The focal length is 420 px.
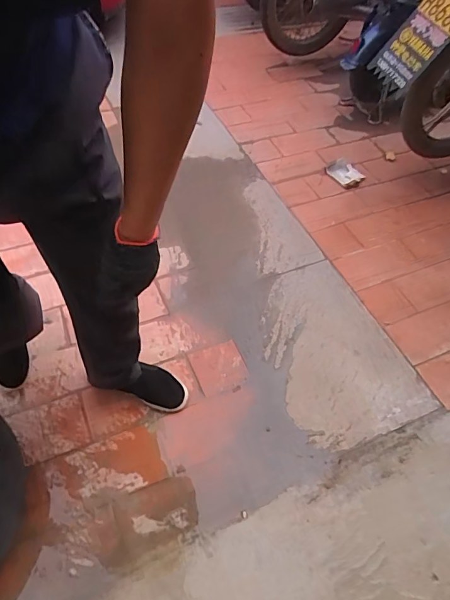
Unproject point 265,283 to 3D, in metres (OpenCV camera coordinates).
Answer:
(0.135, -0.056, 1.422)

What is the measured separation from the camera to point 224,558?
0.94m

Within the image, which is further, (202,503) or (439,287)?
(439,287)

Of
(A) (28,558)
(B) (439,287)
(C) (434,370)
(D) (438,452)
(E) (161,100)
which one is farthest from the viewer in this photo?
(B) (439,287)

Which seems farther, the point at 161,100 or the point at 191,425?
the point at 191,425

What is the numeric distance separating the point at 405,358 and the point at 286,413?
0.42 m

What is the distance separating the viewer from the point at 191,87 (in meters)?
0.45

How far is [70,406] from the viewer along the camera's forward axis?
1108 mm

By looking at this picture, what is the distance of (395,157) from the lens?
1925mm

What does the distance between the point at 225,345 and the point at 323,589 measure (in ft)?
2.08

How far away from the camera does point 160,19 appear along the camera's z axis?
39.6cm

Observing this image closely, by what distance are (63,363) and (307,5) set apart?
2.10 metres

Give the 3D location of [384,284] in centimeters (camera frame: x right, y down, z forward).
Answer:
(54.6, -5.3, 144.3)

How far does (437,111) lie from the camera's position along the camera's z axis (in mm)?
1742

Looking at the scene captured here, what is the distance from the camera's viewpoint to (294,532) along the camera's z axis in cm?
98.0

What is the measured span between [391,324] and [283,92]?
155.1cm

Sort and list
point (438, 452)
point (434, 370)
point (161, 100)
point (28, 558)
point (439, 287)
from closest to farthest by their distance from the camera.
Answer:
point (161, 100) → point (28, 558) → point (438, 452) → point (434, 370) → point (439, 287)

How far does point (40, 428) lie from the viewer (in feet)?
3.52

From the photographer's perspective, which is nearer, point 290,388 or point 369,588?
point 369,588

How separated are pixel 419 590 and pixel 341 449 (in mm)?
326

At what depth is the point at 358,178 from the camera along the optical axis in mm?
1802

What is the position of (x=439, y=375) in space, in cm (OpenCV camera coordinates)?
(63.4, 22.2, 124.7)

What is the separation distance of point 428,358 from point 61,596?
1129 mm
